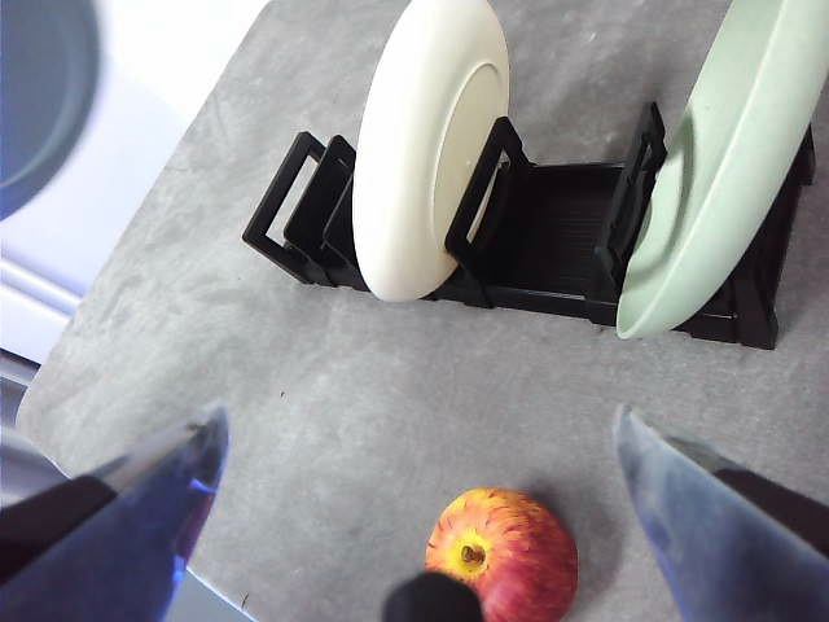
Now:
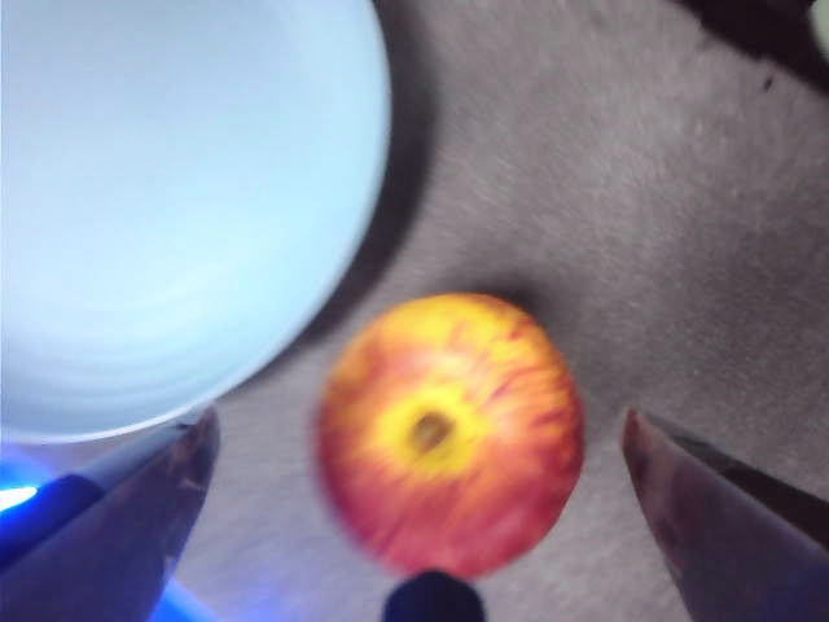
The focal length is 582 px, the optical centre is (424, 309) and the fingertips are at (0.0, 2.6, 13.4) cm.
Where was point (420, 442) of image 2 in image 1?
[464, 560]
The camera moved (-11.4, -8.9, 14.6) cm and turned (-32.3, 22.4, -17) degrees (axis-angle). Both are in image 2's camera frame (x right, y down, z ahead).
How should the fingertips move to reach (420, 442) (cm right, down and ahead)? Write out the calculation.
Match in image 1: (464, 560)
Lens distortion: small
Without the rotation = (464, 560) rotated by (32.3, -22.4, 17) degrees = (205, 188)
Disparity in y = 188 - 442 = -254 px
Pixels from centre = 188 - 309 = -121 px
Depth = (focal length * move down - pixels from centre * move ahead) / disparity = (582 * (-8.9) - (-121) * 14.6) / (-254) = (-5179.8 - (-1766.6)) / (-254) = -3413.2 / (-254) = 13.4 cm
Right of the camera = (x - centre x) * depth / focal length = (420 - 424) * 13.4 / 582 = -0.1 cm
Down from the camera = (y - centre y) * depth / focal length = (442 - 309) * 13.4 / 582 = 3.1 cm
Offset = (right, down, depth) - fingertips = (-0.1, 3.1, 13.4) - (0.0, 2.6, 13.4) = (-0.1, 0.5, 0.0) cm
If I closed now, would that point be between the fingertips? yes
